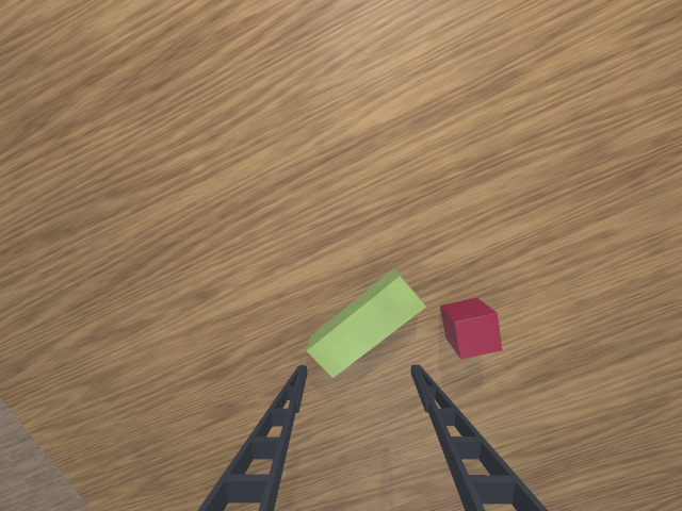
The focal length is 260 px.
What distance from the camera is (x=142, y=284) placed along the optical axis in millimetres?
238

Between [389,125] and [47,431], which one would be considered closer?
[389,125]

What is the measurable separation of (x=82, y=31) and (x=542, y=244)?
0.40 metres

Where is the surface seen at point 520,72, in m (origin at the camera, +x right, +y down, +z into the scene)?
(0.134, -0.136, 0.195)

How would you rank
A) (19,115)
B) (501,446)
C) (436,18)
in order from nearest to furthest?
(436,18) → (19,115) → (501,446)

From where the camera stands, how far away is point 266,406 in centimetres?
26.1

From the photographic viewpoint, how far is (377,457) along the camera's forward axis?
10.65 inches

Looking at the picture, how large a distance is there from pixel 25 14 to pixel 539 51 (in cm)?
38.3

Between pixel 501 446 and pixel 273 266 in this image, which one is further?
pixel 501 446

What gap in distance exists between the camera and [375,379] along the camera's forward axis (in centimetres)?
25.2

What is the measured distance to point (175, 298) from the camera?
0.24 metres

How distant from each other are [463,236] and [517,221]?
45mm

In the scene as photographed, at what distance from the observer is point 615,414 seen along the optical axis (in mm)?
253

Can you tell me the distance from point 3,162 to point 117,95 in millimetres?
117

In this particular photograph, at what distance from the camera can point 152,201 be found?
0.22 meters

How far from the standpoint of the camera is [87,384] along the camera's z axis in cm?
26.1

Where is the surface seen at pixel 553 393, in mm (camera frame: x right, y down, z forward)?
(203, 131, 250)
